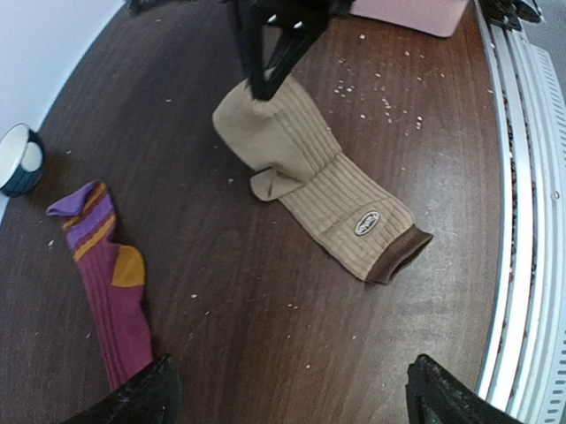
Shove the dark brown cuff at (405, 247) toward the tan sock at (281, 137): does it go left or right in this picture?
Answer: left
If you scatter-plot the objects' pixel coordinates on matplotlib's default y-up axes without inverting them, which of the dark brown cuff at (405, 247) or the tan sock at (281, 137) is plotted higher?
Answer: the dark brown cuff
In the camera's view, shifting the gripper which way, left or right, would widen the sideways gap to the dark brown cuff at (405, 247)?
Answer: left
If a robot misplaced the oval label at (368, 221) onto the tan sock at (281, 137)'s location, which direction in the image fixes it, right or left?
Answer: right
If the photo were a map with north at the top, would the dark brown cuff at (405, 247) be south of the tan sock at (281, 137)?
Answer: yes
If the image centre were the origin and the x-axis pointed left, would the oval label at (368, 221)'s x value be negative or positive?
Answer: negative
